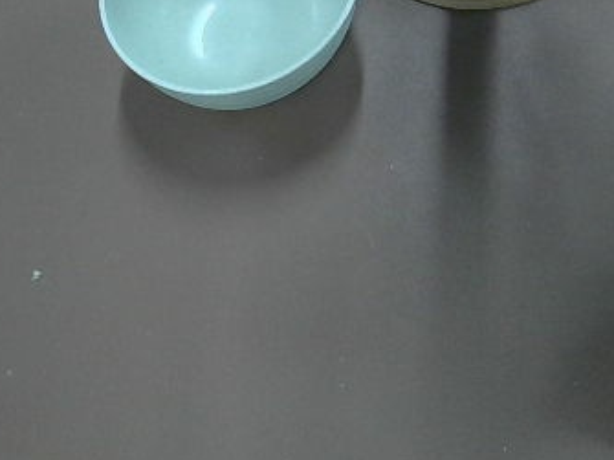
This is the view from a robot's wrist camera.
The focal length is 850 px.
Q: I want to know how far the surface at (345,118) is from the camera. A rough figure will do.
A: ~0.45 metres
Q: Which lies at the greater depth: the surface at (449,37) or the surface at (525,451)?
A: The surface at (449,37)
Q: The surface at (490,32) is how far from the camera? A rough figure will do.
A: ~0.45 metres
Q: What's the distance to the surface at (290,250) from the camera position? A rough figure will do.
A: ~0.43 metres
